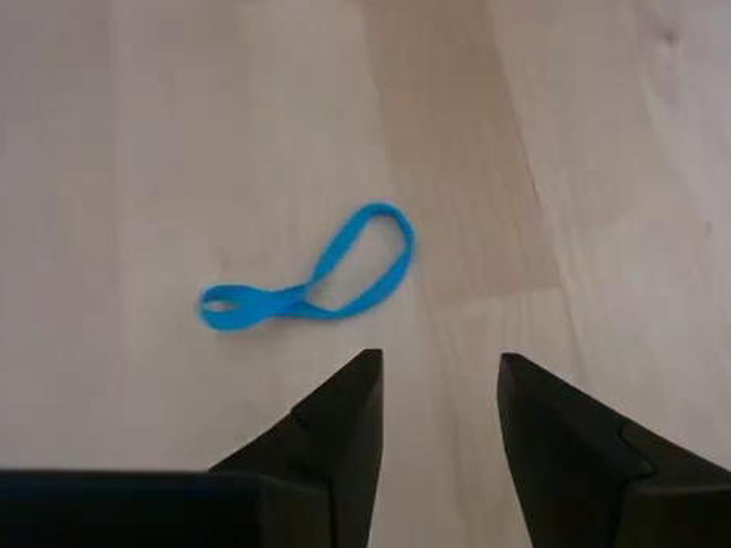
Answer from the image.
**Question:** Verify: the surface at (35, 356) has smaller depth from the camera than the surface at (305, 403). Return JSON.
**Answer:** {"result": false}

**Question:** Can you tell how far the surface at (131, 240) is from the camera, in centimetres? Return JSON.
**Answer:** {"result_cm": 18.3}

**Question:** Range to the surface at (592, 386), in centimetres? Return JSON.
**Answer:** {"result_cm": 16.2}

**Question:** camera distance: the surface at (482, 520) less than the surface at (68, 243)? Return JSON.
**Answer:** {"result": true}

**Question:** From the camera, how far is the surface at (327, 87), in centimetres? Return JSON.
**Answer:** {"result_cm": 19.7}

**Question:** Distance of the surface at (35, 356) relative to the surface at (592, 386), in centimetres? Return JSON.
**Answer:** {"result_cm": 18.3}

**Question:** Estimate the distance that separates the surface at (482, 520) and the surface at (305, 403). Measure in centimetres. Return JSON.
**Answer:** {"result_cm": 10.2}

